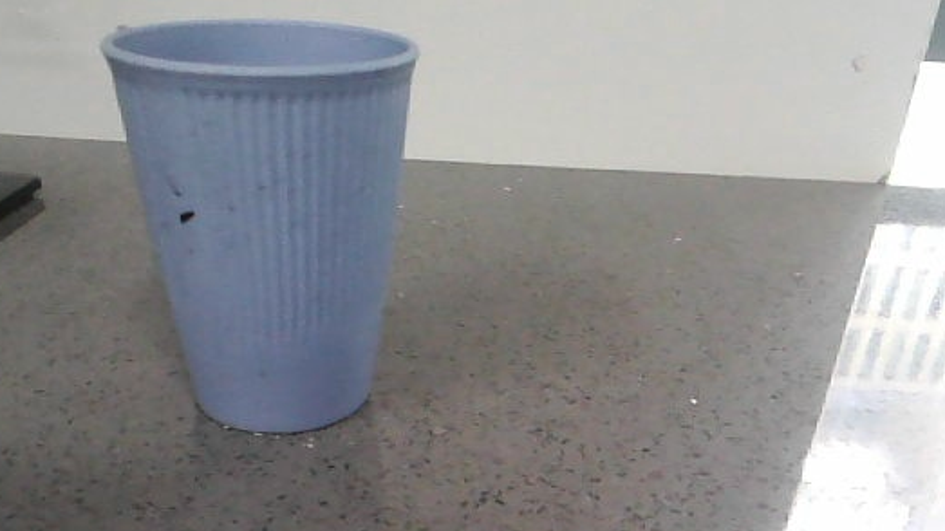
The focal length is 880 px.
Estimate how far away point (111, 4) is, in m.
0.517
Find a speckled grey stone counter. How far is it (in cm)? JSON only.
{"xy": [617, 423], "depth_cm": 28.4}
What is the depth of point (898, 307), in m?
0.377
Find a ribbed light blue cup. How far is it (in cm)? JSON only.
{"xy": [270, 223], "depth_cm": 22.9}
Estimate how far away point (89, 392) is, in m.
0.288
